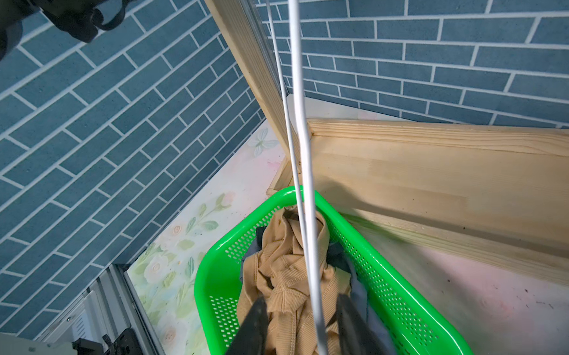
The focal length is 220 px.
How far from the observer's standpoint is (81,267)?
23.00 inches

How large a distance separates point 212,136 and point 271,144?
0.194 meters

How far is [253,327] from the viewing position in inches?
2.94

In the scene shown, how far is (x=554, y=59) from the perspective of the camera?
312 millimetres

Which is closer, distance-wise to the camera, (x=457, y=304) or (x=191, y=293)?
(x=457, y=304)

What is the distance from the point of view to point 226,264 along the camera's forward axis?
0.423 meters

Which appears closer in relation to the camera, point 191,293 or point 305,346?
point 305,346

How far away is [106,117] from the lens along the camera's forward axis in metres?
0.515

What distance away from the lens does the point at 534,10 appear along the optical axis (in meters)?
0.294

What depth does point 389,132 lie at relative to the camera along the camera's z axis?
19.55 inches

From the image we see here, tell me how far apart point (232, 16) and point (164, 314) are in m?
0.551

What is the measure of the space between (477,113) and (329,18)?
0.379m

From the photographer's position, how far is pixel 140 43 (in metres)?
0.508

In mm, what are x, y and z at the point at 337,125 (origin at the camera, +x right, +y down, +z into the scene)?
(137, -125, 557)

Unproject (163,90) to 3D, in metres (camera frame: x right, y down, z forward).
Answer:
(-0.304, -0.204, 0.573)

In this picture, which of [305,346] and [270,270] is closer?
[305,346]

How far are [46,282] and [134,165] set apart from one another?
1.031ft
